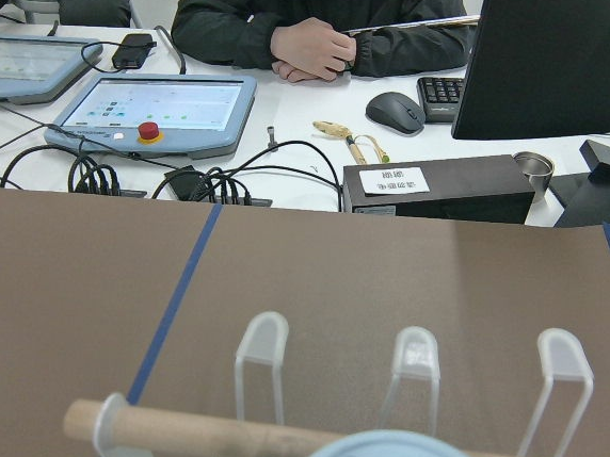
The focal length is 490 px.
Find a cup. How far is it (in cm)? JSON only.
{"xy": [536, 166], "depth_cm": 68.7}
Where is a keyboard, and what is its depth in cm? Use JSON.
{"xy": [439, 94], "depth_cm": 87.6}
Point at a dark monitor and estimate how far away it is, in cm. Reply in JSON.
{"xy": [577, 48], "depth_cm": 49.2}
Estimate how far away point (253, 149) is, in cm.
77.6
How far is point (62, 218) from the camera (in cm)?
50.4
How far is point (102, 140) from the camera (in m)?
0.738
